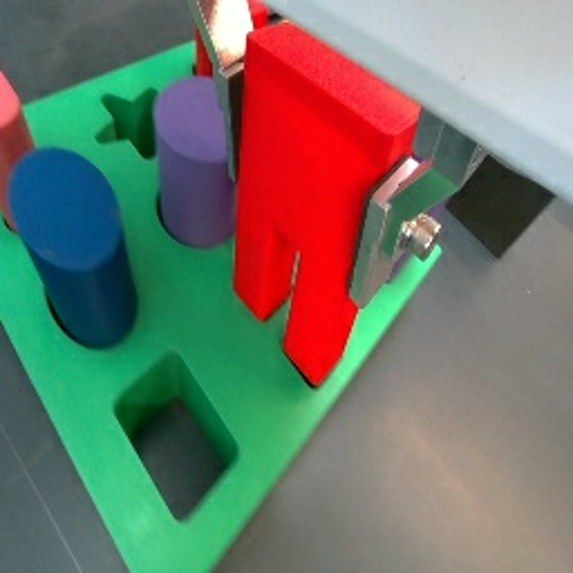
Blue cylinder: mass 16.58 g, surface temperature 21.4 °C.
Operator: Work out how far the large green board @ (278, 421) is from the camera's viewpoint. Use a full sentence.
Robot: The distance from the camera to the large green board @ (278, 421) is 17.1 cm.
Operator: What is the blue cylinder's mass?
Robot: 16.58 g
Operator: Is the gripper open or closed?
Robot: The gripper is partly open, with its jaws on either side of a red block.
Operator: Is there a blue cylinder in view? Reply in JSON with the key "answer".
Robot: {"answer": "yes"}
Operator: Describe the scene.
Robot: A gripper with metal jaws holds a red block with two leg-like prongs over a green board on a dark grey surface. The board has cut-out holes, including a star-shaped one and an empty four-sided one. Blue, purple and pinkish-red pieces stand in other parts of the board.
